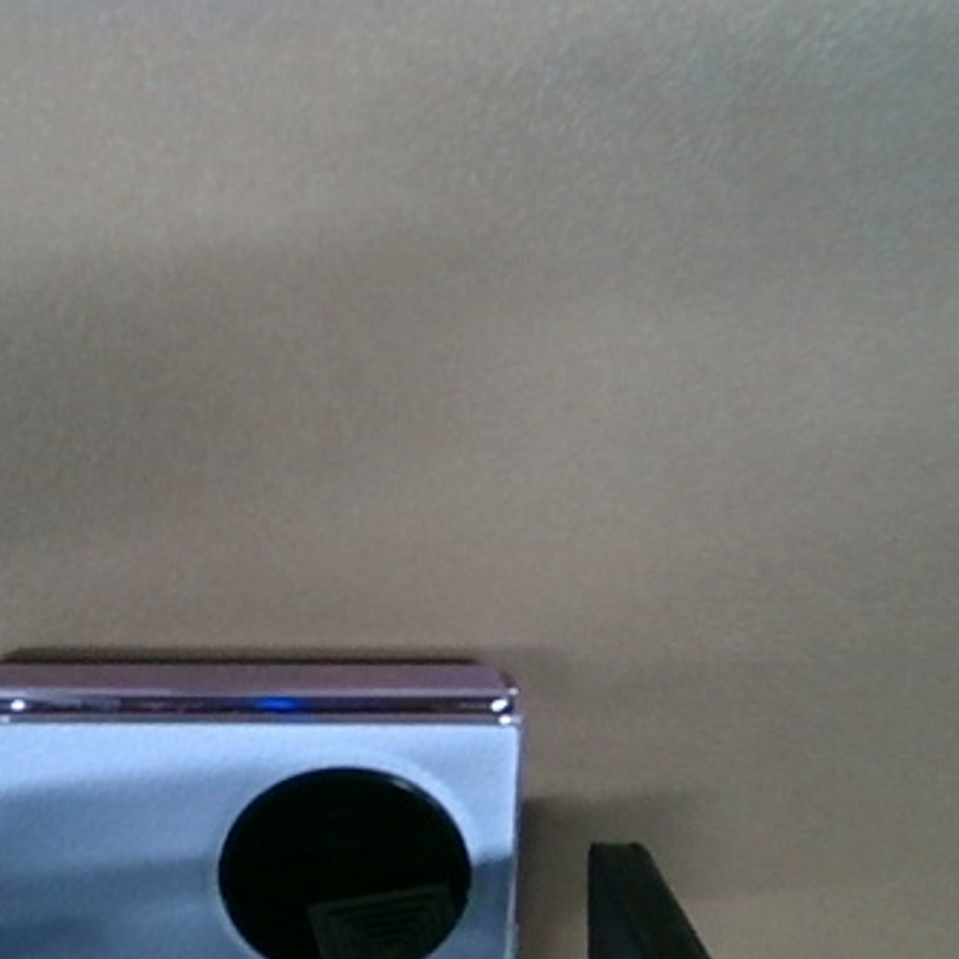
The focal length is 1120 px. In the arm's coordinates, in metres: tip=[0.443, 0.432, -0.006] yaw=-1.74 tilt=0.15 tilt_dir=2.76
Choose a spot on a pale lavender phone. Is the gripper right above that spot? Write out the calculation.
Pale lavender phone: pixel (226, 917)
Going straight down, the gripper lands at: (262, 868)
Gap right in the picture: about -0.002 m
Gap up in the picture: about 0.010 m (as if seen from straight overhead; perspective puts the point's pixel below the landing spot)
Picture right, in the arm's axes = (cos(yaw), sin(yaw)) = (cos(-1.74), sin(-1.74)) = (-0.168, -0.986)
Picture up, in the arm's axes = (-sin(yaw), cos(yaw)) = (0.986, -0.168)
Move = gap right * picture right + gap up * picture up = -0.002 * (-0.168, -0.986) + 0.010 * (0.986, -0.168) = (0.010, 0.000) m
Goal = tip + move = (0.443, 0.432) + (0.010, 0.000) = (0.453, 0.432) m
Length of the move = sqrt(0.010^2 + 0.000^2) = 0.010 m
Lined up (within 0.02 m)? 0.010 < 0.02, so yes
